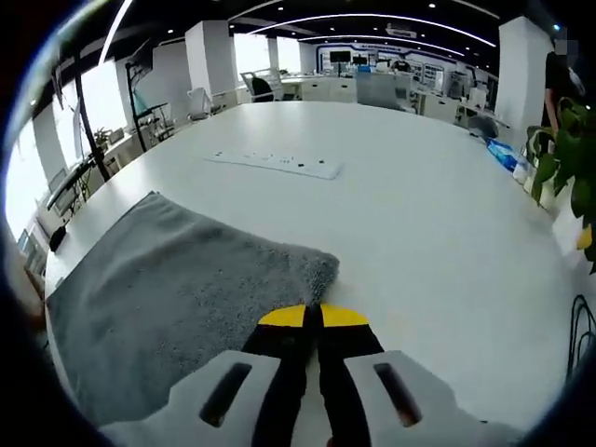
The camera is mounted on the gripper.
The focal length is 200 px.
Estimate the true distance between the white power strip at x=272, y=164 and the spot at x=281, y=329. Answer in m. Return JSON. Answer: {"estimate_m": 0.273}
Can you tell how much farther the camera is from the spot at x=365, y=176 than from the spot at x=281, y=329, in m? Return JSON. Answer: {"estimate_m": 0.187}
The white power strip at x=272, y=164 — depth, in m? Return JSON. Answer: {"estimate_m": 0.312}
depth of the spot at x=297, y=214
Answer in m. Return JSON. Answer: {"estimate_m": 0.217}
